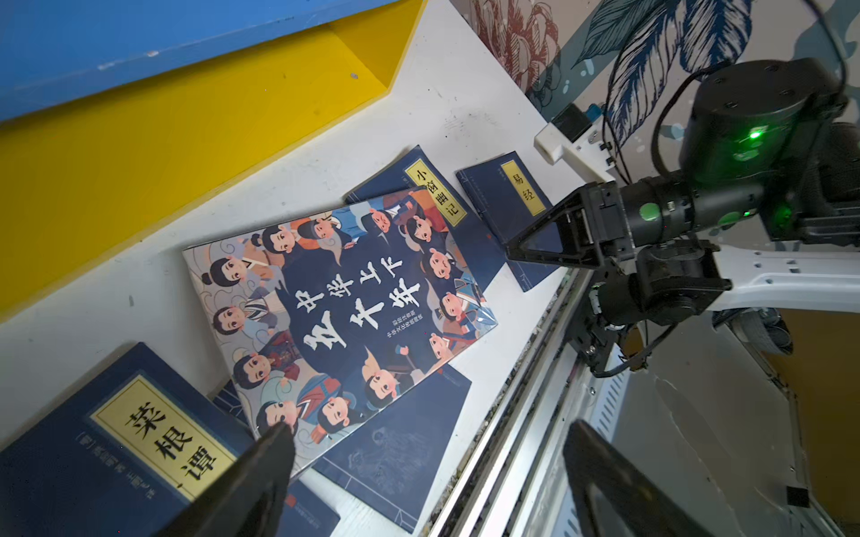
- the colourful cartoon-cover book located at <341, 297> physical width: 0.232 m.
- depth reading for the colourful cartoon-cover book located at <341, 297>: 0.266 m.
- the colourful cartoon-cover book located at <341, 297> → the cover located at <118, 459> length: 0.165 m.
